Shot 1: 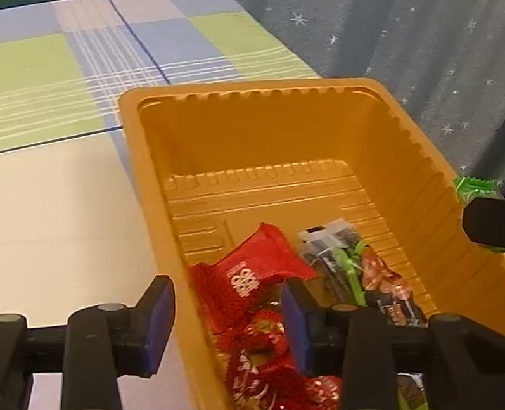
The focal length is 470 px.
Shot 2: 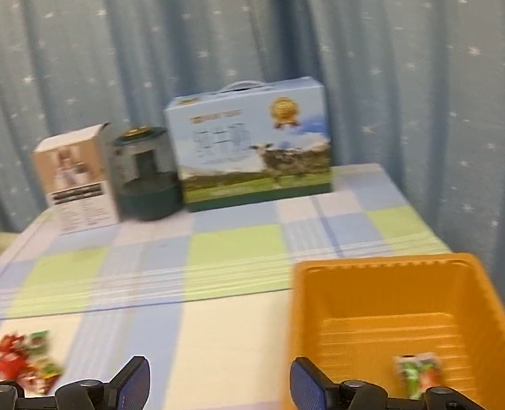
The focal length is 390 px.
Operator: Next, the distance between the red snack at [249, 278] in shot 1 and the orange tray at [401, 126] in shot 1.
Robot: 17.7 centimetres
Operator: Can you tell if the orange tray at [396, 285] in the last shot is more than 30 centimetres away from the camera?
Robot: Yes
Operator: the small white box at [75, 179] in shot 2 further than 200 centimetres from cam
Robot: No
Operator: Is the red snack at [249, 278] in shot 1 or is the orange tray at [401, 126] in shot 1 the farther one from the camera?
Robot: The orange tray
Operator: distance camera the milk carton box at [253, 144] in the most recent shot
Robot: 71.4 centimetres
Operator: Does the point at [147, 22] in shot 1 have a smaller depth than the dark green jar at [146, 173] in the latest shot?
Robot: Yes
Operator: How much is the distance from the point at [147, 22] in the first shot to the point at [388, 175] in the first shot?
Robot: 32.9 centimetres
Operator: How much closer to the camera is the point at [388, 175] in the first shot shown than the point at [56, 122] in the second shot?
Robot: 74.5 centimetres
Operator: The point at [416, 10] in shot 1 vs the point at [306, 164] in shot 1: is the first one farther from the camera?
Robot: Yes
